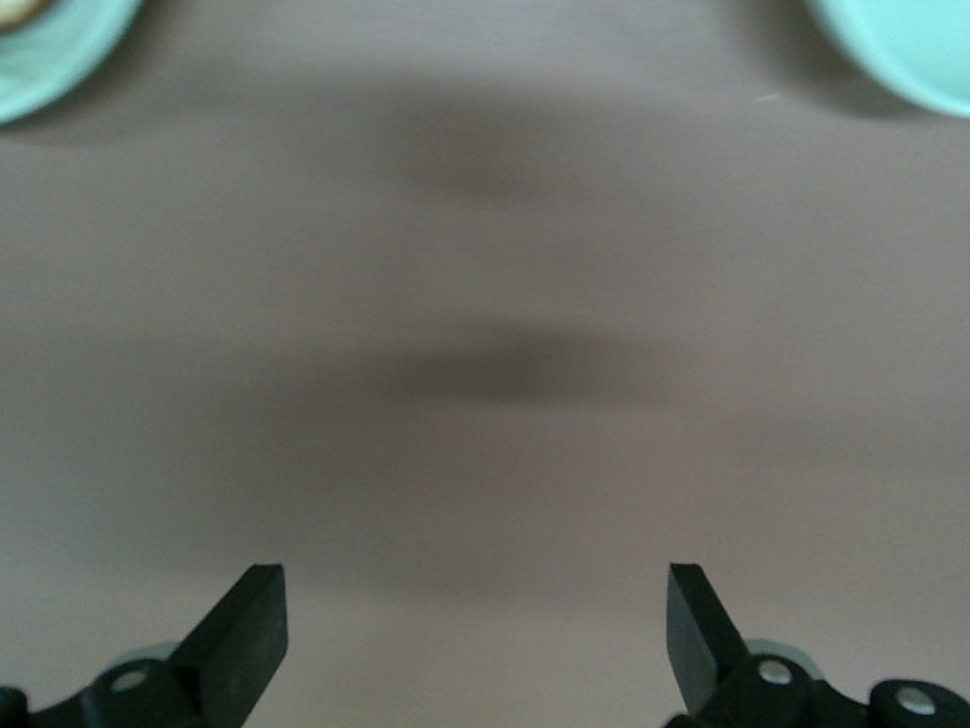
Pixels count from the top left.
Operator: From the wrist camera view, is the light blue plate located at [29, 66] on the gripper's left side?
Robot: Yep
Operator: Would the gripper still be short of the light blue plate located at [29, 66] after advancing 2.7 centimeters in the direction it points?
Robot: Yep
Operator: In the wrist-mounted camera's frame, is an up or a down shift needed to point at the light blue plate located at [29, 66]?
Robot: Up
